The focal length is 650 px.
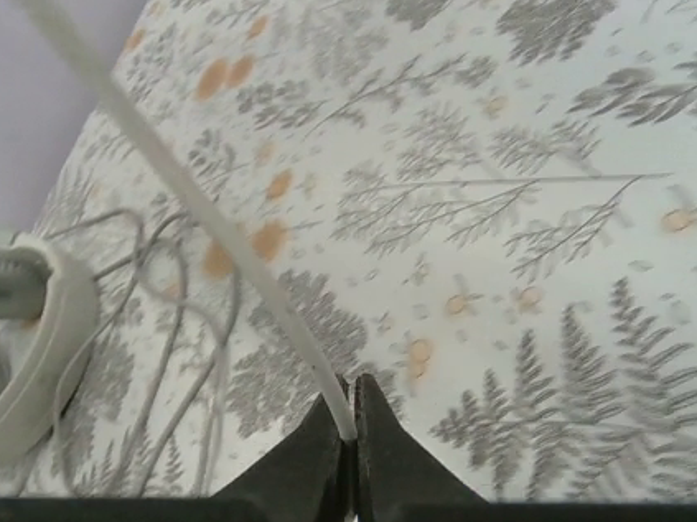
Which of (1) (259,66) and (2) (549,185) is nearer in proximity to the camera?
(2) (549,185)

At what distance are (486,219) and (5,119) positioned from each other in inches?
23.90

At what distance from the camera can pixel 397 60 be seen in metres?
0.36

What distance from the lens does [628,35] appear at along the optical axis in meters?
0.26

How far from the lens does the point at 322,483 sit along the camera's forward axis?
3.28 inches

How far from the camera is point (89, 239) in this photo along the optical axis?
56.2 centimetres

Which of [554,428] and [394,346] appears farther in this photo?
[394,346]

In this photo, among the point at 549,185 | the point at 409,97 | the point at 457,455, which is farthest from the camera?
the point at 409,97

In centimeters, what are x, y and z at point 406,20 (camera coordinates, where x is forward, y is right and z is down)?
(37.3, 3.3, -13.5)

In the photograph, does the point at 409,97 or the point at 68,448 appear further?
the point at 68,448

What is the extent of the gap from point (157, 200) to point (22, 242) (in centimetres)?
11.4

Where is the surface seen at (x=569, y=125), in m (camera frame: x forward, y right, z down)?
(0.264, 0.089, -0.054)

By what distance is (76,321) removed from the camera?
18.36 inches

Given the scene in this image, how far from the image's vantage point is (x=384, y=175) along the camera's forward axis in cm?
33.0

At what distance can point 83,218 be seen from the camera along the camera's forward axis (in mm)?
591

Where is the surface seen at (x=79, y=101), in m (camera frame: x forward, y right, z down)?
(0.733, -0.298, -0.176)

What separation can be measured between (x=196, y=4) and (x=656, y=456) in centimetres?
56.8

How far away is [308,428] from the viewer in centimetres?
10.7

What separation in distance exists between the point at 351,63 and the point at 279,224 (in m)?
0.11

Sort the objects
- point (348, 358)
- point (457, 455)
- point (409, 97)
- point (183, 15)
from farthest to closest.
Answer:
point (183, 15)
point (409, 97)
point (348, 358)
point (457, 455)

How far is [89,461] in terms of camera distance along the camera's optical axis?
0.41m

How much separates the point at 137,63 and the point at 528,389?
56.7 cm

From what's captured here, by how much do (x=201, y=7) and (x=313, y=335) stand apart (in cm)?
40.6
